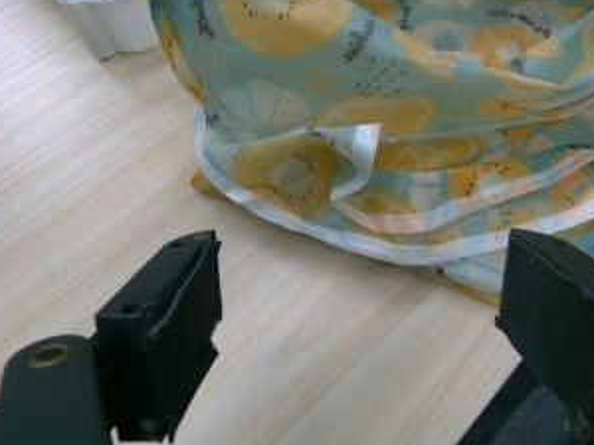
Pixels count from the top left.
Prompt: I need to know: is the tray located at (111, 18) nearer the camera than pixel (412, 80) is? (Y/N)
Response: N

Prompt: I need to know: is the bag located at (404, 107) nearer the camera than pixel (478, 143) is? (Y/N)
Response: Y

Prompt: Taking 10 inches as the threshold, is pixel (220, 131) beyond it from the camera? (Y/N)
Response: N

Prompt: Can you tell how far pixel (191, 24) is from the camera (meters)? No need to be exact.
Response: 0.16 meters from the camera.

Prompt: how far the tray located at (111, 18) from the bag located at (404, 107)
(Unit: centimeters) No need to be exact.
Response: ~17 centimeters

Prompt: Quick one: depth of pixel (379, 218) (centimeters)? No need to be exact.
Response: About 16 centimeters from the camera.

